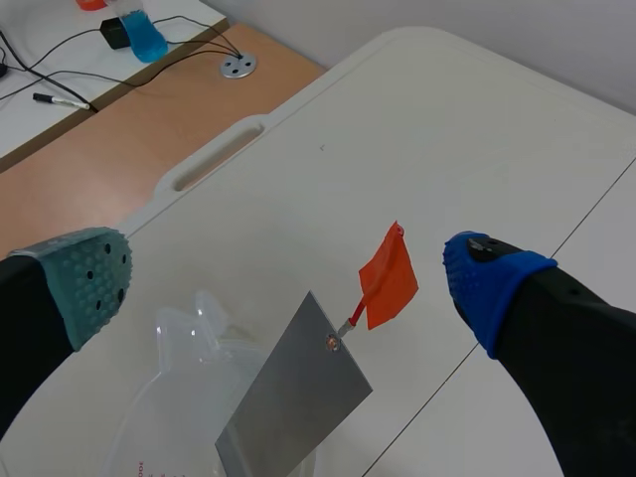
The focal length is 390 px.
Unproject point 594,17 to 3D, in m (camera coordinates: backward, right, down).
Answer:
(-0.375, 0.265, -0.214)

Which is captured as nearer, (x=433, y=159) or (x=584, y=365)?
(x=584, y=365)

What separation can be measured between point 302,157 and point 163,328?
18.6 cm

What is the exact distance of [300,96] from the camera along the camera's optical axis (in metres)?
0.39

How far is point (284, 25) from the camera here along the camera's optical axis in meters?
0.75

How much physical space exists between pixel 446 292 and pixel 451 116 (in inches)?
6.93

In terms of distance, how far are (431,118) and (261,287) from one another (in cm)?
22.2

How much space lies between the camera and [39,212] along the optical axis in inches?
25.50

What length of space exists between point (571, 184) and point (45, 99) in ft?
2.99

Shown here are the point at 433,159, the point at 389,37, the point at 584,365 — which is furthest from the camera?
the point at 389,37

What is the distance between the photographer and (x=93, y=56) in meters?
0.83

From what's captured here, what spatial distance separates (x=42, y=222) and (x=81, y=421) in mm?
502

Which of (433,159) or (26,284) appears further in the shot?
(433,159)

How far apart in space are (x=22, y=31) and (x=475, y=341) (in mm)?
1172

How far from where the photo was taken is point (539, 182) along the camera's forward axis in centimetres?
32.2

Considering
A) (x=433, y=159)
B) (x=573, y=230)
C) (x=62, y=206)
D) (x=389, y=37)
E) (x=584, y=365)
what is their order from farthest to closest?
(x=62, y=206) > (x=389, y=37) > (x=433, y=159) > (x=573, y=230) > (x=584, y=365)

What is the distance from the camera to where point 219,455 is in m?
0.25

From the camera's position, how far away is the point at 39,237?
623 millimetres

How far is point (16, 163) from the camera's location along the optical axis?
723 mm

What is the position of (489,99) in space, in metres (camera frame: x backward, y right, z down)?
(-0.371, 0.159, -0.131)

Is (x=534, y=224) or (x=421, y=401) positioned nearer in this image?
(x=421, y=401)

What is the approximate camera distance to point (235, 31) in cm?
83.9

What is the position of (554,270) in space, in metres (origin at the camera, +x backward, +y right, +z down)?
(-0.083, 0.050, 0.007)
